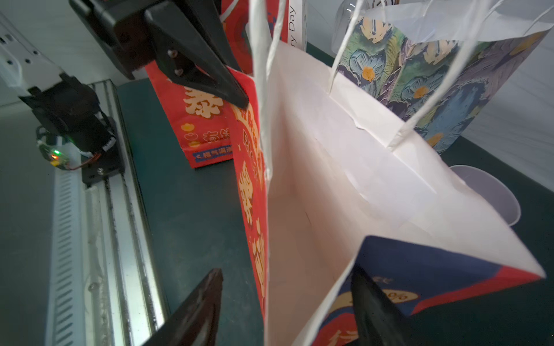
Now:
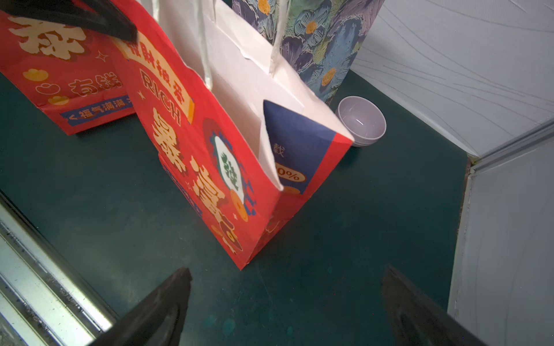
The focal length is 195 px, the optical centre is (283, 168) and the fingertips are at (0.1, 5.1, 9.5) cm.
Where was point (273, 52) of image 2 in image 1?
[404, 127]
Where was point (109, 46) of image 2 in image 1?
[228, 109]
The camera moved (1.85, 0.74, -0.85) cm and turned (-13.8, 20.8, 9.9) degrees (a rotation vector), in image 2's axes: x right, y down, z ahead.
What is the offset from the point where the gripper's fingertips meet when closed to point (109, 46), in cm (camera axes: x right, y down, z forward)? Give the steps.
In image 1: (228, 109)
Lens distortion: small
With the camera's turn undone = (228, 109) rotated by (13.8, -20.8, -9.9) degrees = (106, 53)
Disparity in y = 53 - 46 = 7 px, too small to triangulate
Estimated depth: about 18.9 cm
Right of the camera: about -17.0 cm
Down from the camera: about -11.1 cm
Offset = (right, down, depth) - fingertips = (-17.0, -11.1, 18.9) - (0.1, 5.1, 9.5) = (-17.1, -16.2, 9.4) cm
Between the fingers? no
